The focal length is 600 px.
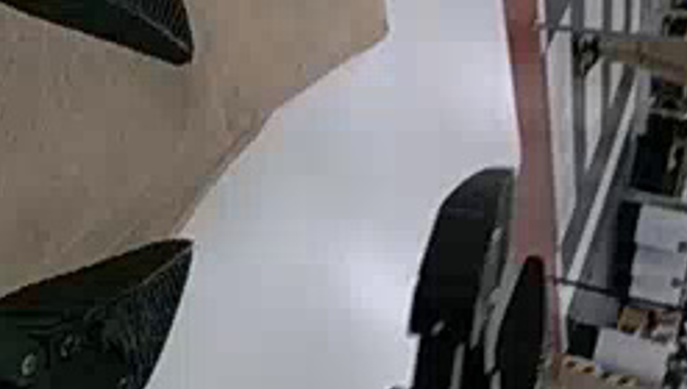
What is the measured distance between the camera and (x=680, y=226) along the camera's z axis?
26.355ft

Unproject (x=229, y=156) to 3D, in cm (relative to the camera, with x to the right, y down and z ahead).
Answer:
(-6.6, -2.3, 36.6)

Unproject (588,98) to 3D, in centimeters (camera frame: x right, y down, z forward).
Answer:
(219.6, -85.8, 516.0)

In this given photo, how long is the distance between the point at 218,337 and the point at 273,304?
2.11 inches

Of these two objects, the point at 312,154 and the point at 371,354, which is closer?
the point at 312,154

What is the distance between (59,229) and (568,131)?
4.98 meters

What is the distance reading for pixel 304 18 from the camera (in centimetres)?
38.7

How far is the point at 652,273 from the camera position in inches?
328.47

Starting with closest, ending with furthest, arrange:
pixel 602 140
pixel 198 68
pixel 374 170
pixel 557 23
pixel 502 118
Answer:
pixel 198 68
pixel 374 170
pixel 502 118
pixel 557 23
pixel 602 140

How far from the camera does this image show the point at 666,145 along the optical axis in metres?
8.28

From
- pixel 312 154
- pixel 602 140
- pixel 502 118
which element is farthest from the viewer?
pixel 602 140

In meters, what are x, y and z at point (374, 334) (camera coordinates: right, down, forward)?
(0.031, 0.133, 0.586)

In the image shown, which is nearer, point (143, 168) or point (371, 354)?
point (143, 168)

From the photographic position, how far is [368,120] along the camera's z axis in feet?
1.63

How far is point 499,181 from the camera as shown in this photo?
257mm

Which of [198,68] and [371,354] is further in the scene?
[371,354]

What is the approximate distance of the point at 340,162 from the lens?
1.566 ft

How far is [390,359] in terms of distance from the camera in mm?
630

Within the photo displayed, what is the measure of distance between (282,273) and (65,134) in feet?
0.66

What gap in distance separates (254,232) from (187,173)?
81mm

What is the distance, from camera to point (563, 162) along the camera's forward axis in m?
4.79

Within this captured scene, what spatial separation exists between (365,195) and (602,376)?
243.88 inches

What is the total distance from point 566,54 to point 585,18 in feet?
1.46
